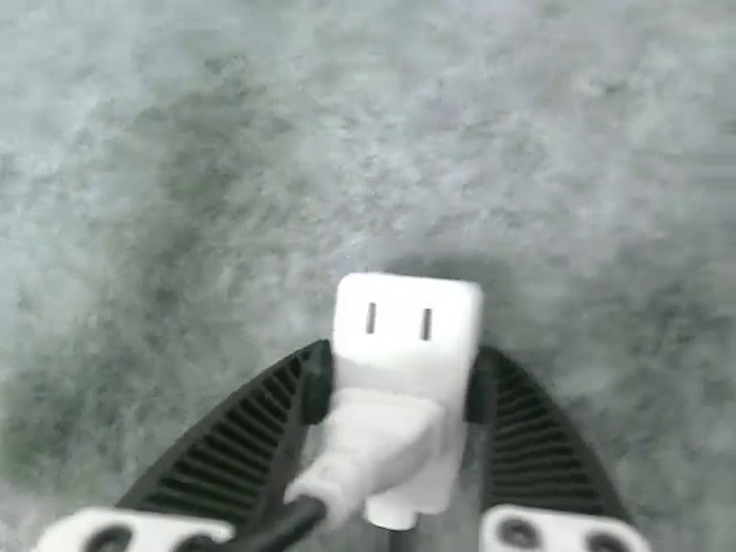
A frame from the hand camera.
depth of the grey counter at (174, 139) 0.163 m
Distance, the grey counter at (174, 139) to the spot at pixel (465, 519)? 0.137 m
For my depth test, please say which of the spot at pixel (524, 467) and the spot at pixel (472, 139) is the farther object. The spot at pixel (472, 139)
Looking at this photo, what's the depth of the spot at pixel (671, 283)? 0.118 m
closer to camera: the spot at pixel (721, 412) or the spot at pixel (216, 480)? The spot at pixel (216, 480)
What distance separates the spot at pixel (487, 29) from the spot at pixel (524, 467)? 0.105 m
